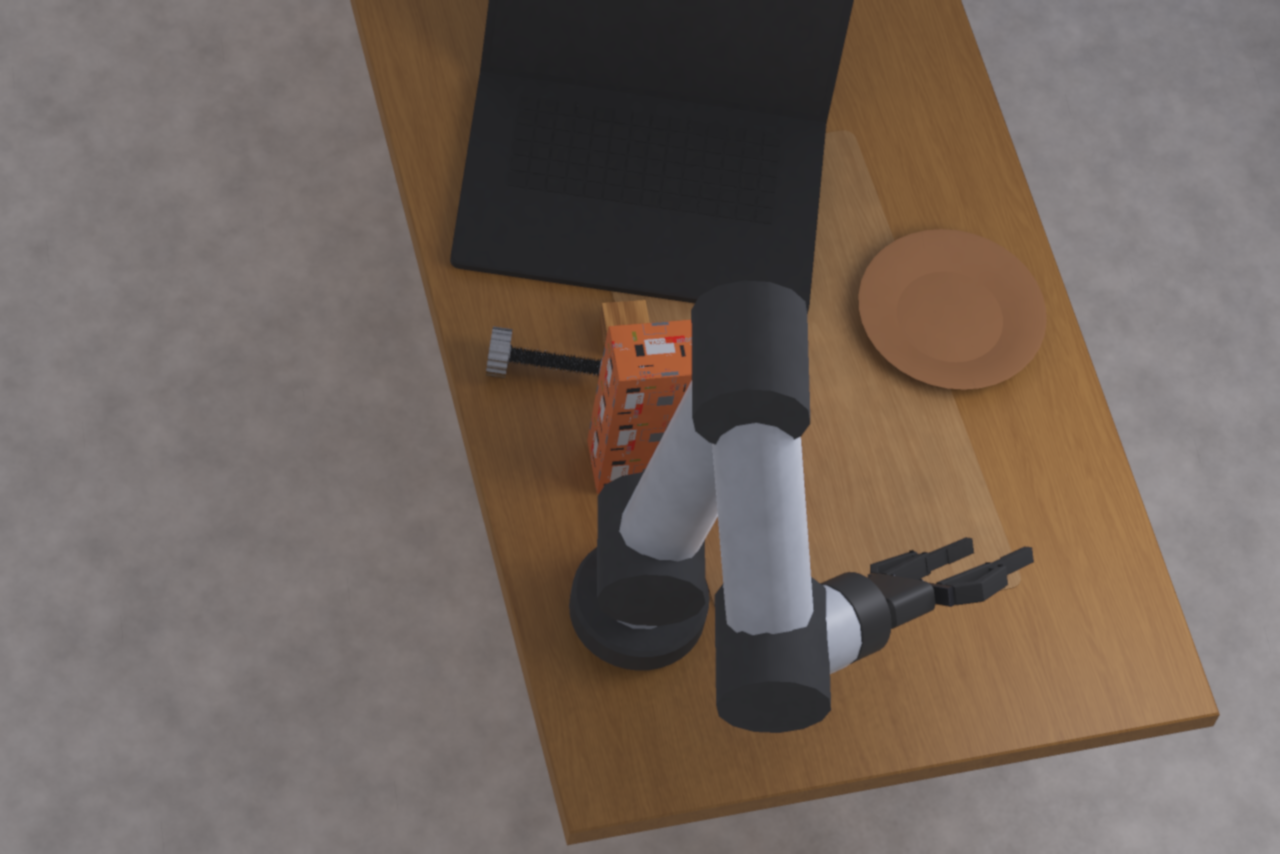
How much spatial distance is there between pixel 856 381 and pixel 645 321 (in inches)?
8.42

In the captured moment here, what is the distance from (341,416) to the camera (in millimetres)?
4071

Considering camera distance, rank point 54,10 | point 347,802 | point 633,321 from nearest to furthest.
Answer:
point 633,321 < point 347,802 < point 54,10

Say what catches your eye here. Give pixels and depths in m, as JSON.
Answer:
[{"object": "plate", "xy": [952, 309], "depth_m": 3.487}, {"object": "bolt", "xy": [510, 354], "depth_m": 3.375}]

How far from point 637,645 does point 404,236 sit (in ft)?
3.636

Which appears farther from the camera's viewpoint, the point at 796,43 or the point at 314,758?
the point at 314,758

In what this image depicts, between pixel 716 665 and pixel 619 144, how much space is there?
29.11 inches

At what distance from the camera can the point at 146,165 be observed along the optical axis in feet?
13.848

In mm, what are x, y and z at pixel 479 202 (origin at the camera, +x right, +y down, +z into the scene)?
(-158, -220, 3482)

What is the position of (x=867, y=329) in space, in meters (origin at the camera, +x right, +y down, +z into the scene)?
(0.221, -0.095, 3.446)

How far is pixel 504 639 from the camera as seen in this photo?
3.945 m

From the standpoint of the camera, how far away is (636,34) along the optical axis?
3515 millimetres

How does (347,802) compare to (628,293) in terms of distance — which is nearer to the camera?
(628,293)

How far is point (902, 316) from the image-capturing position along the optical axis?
3476mm

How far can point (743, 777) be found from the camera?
3.205 metres

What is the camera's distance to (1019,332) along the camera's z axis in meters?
3.473

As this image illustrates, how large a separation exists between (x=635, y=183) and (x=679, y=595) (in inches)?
21.19

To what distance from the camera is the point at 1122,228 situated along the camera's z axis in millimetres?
4328
